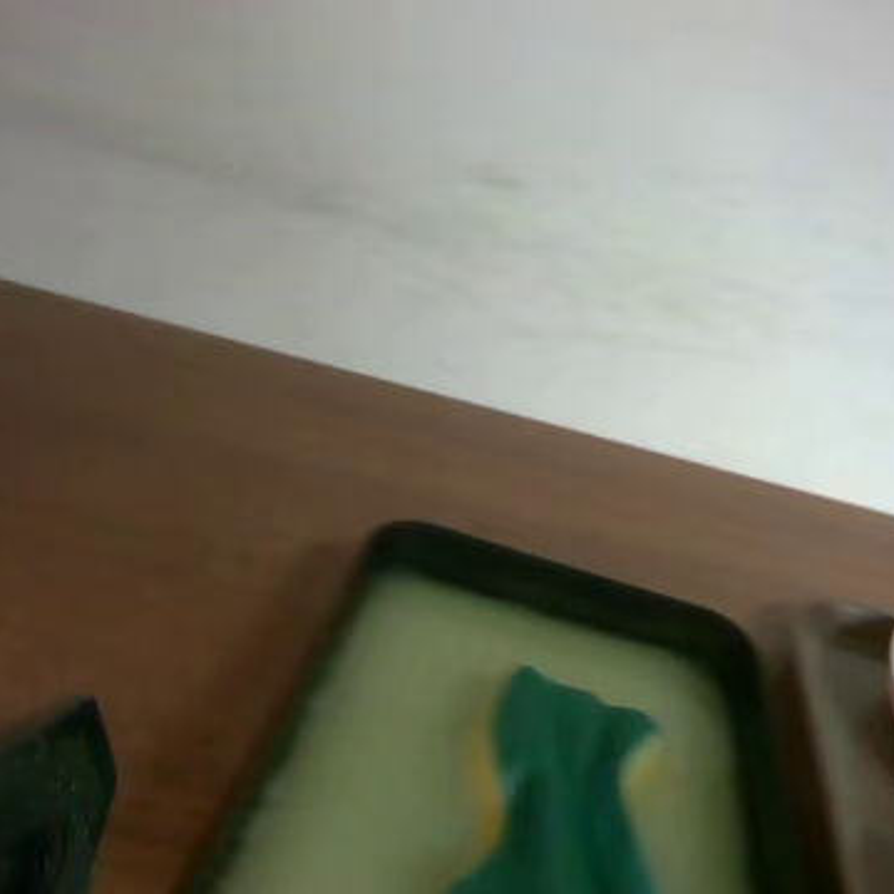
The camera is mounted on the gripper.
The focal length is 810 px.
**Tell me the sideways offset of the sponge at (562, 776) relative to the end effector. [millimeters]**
right by 18 mm

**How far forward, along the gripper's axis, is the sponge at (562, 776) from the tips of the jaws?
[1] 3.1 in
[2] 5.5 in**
2

